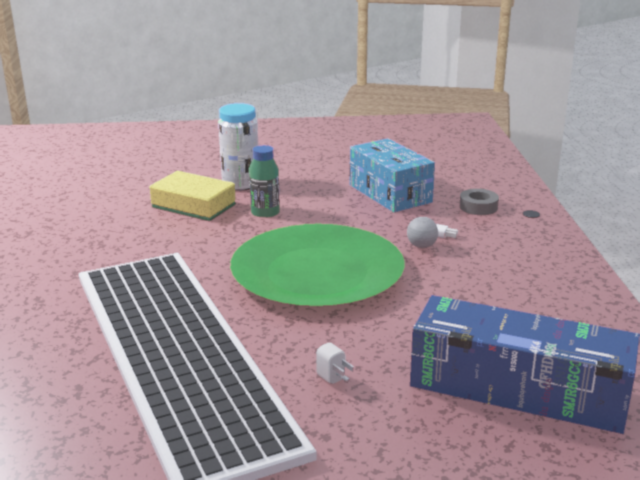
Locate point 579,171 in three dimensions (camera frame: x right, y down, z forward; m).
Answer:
(0.925, -0.244, 3.039)

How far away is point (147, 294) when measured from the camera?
1.020 metres

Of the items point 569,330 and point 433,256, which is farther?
point 433,256

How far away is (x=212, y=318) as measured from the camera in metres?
0.970

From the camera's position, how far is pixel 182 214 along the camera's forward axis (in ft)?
4.138

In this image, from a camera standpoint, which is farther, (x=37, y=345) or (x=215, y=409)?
(x=37, y=345)

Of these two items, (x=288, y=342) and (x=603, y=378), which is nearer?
(x=603, y=378)

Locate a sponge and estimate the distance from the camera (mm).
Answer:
(193, 195), 1238 mm

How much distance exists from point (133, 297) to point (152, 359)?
0.143 meters

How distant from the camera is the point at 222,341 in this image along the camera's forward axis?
36.51 inches

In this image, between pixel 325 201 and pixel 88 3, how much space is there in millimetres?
2449

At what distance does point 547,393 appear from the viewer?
822mm

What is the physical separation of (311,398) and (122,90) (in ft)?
9.759

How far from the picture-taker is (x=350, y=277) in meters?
1.081

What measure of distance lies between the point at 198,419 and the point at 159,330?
165 millimetres

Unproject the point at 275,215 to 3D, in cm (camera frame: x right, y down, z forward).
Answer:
(-6.6, -3.6, 125.9)

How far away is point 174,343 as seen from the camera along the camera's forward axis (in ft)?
3.033

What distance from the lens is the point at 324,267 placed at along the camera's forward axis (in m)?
1.106
